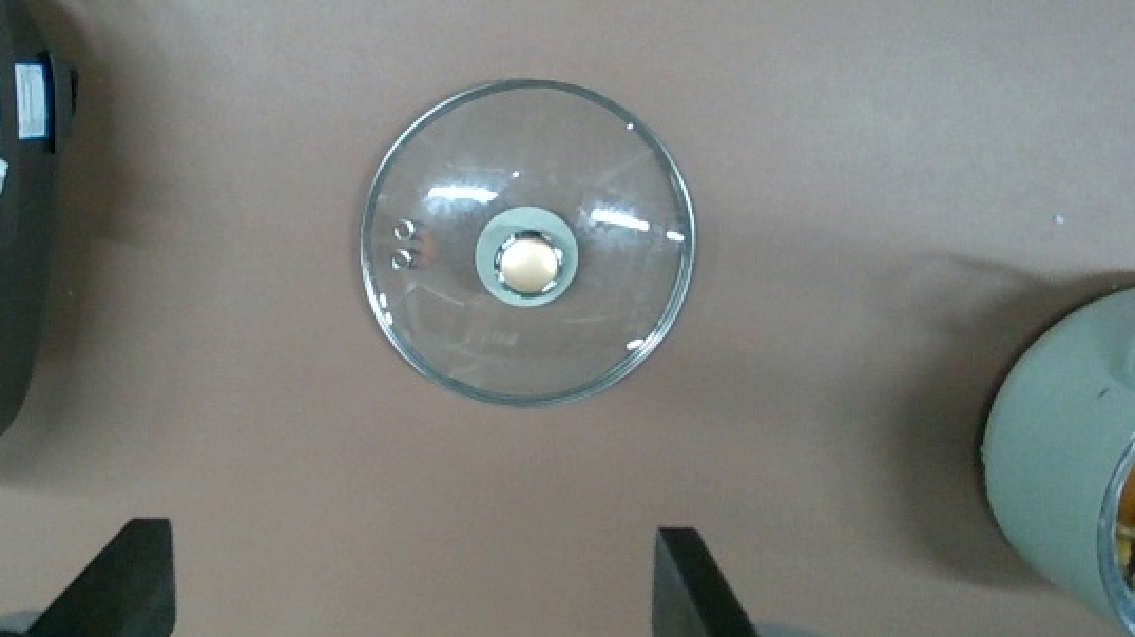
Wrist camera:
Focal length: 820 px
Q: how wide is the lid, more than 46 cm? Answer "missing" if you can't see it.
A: No.
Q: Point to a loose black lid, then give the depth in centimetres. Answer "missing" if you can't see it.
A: missing
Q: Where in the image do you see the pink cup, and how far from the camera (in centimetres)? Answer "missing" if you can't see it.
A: missing
